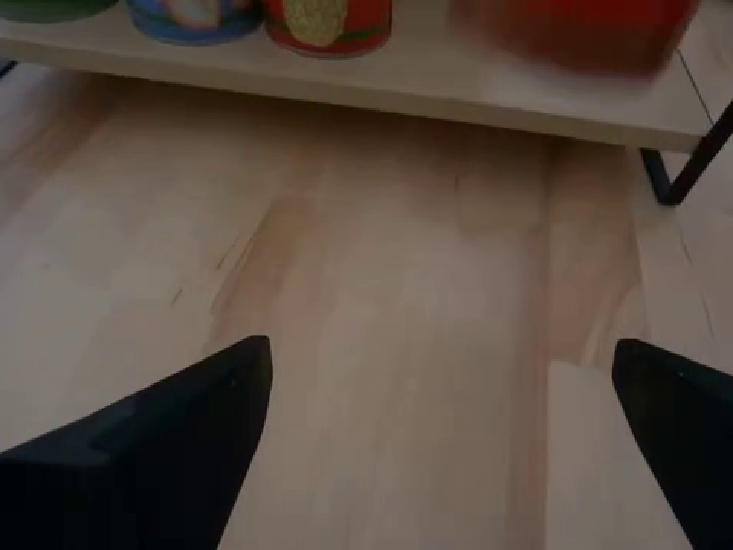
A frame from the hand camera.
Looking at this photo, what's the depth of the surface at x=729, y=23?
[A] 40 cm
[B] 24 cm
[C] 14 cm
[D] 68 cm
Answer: [A]
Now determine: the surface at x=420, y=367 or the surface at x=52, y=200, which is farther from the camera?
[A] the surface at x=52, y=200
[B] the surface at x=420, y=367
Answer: [A]
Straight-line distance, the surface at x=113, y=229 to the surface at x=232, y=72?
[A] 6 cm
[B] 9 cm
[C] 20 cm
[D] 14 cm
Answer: [B]
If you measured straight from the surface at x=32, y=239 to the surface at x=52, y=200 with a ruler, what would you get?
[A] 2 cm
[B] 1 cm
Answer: [A]
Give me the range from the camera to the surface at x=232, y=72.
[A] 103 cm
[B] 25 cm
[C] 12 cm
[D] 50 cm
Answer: [B]
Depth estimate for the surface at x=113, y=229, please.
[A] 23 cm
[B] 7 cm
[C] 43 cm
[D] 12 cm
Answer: [A]
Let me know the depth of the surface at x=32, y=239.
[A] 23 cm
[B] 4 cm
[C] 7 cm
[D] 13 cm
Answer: [A]
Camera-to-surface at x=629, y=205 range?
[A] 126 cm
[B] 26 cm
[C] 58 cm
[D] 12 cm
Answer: [B]
